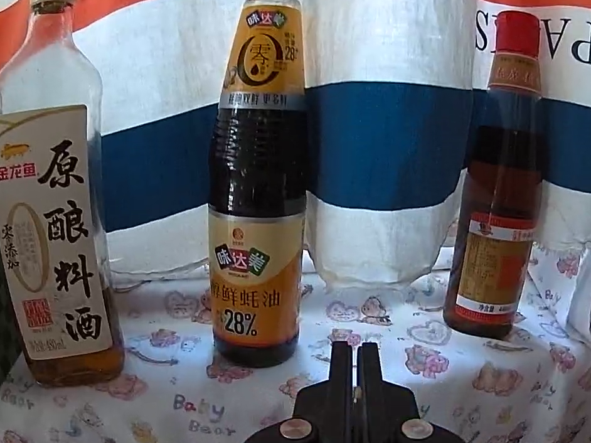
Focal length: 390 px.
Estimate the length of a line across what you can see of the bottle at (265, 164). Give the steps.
True size ≈ 5.5 cm
Opposite edges: (209, 164), (307, 165)
Apparent size = √((307 − 209)² + (165 − 164)²) = 98 px
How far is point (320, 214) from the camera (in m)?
0.212
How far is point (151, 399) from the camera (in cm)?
19.0
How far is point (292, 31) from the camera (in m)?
0.183
